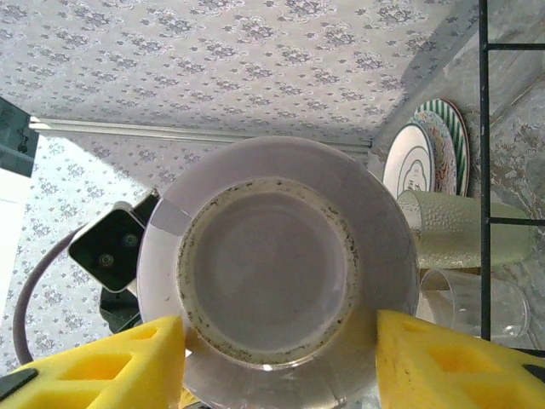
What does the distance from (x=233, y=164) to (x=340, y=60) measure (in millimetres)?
559

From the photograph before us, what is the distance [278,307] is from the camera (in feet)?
0.294

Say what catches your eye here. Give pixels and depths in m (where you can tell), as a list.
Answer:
- clear glass (464, 307)
- pale textured tumbler (460, 230): 0.303 m
- pale lilac bowl (272, 273): 0.091 m

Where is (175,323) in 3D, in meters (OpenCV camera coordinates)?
(-0.026, 0.031, 0.087)

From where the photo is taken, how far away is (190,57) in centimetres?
60.1

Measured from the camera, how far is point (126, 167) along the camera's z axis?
93.5 cm

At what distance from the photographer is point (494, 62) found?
389mm

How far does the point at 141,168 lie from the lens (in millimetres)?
936

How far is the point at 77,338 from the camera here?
85.4 centimetres

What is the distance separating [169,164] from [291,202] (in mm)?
908

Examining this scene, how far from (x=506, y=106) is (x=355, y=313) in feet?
1.271

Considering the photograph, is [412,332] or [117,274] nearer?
[412,332]

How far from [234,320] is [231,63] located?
0.605 metres

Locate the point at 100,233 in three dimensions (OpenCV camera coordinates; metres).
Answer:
(-0.103, 0.017, 0.196)

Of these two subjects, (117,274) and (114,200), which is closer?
(117,274)

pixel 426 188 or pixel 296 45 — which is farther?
pixel 296 45

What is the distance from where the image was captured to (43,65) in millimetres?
655

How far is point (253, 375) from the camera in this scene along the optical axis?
88 mm
